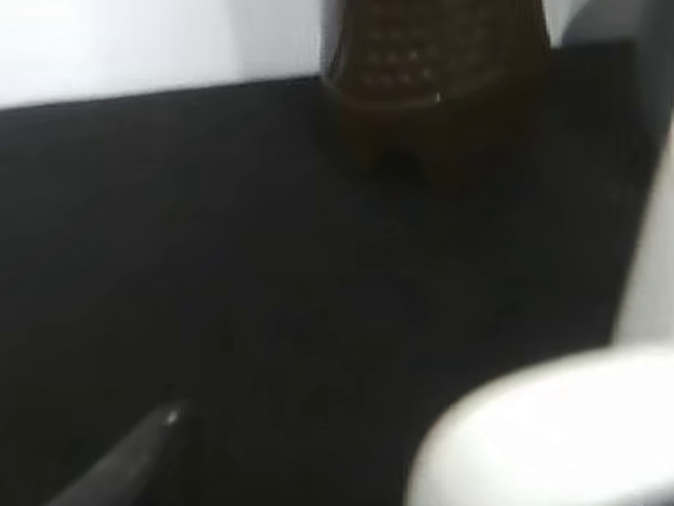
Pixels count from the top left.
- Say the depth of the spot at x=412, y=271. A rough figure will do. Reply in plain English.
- Around 190 millimeters.
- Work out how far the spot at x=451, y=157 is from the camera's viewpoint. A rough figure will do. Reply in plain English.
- Approximately 202 millimeters.
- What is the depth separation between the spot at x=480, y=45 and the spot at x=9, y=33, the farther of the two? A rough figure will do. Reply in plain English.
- 69 millimeters more distance.
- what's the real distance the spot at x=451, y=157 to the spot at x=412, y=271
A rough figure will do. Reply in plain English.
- My estimate is 32 millimeters.
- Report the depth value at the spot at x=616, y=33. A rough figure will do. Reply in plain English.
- I'd estimate 255 millimeters.
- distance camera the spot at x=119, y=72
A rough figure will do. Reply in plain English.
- Roughly 261 millimeters from the viewpoint.
